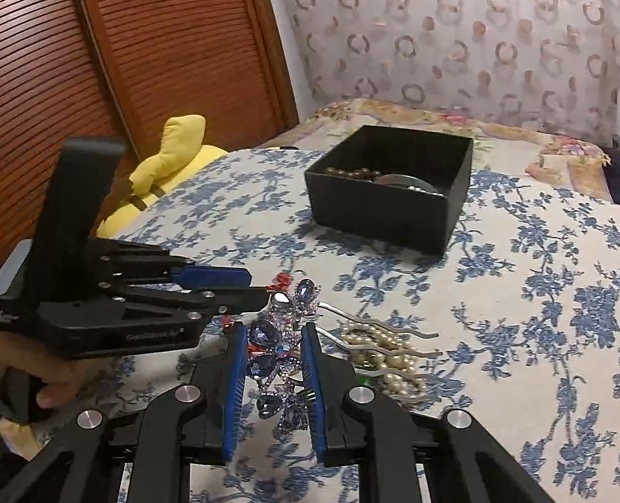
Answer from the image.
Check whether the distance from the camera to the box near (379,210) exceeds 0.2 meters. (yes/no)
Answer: Yes.
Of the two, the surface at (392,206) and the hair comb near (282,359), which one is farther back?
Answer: The surface at (392,206).
